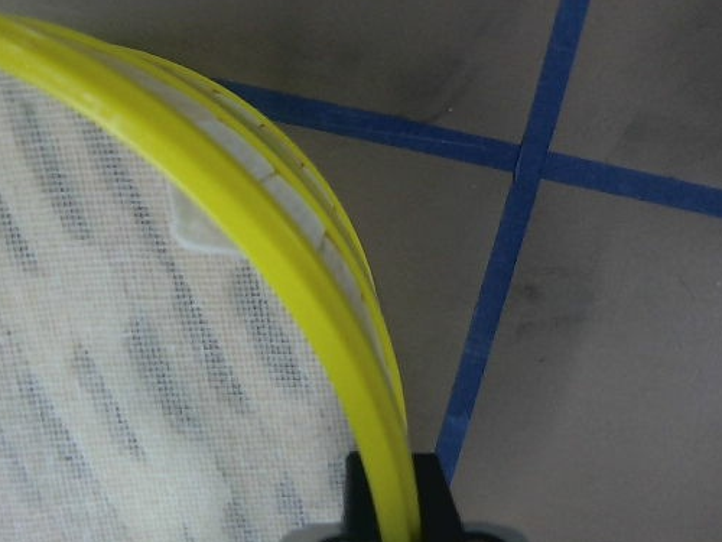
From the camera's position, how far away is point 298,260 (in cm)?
11.1

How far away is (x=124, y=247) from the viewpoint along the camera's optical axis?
14.3 centimetres

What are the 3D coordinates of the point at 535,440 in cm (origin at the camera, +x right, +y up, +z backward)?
(6.8, -6.6, -26.5)

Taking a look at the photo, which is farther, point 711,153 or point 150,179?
point 711,153

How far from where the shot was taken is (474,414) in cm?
26.1

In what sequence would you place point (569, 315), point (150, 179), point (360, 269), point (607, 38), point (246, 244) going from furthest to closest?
point (569, 315) → point (607, 38) → point (360, 269) → point (150, 179) → point (246, 244)

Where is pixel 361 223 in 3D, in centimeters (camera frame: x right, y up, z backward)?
(0.0, 1.7, -23.9)

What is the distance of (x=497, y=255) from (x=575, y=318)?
0.039 meters

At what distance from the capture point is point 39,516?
0.164 meters

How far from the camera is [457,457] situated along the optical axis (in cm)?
26.6

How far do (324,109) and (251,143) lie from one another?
0.096m

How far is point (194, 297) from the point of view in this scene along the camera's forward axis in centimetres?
14.5

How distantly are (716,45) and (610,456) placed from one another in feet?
0.514

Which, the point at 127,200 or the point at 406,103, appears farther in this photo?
the point at 406,103

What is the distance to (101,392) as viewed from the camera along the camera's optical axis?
0.504 ft

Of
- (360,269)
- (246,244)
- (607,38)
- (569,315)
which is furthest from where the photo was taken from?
(569,315)

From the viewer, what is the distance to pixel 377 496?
121 millimetres

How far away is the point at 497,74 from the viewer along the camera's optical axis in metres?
0.227

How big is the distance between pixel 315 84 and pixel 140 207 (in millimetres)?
105

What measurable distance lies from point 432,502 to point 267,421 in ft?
0.135

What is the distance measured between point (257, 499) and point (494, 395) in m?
0.126

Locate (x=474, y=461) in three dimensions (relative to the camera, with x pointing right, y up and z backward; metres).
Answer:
(0.044, -0.075, -0.266)

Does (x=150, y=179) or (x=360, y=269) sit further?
(x=360, y=269)
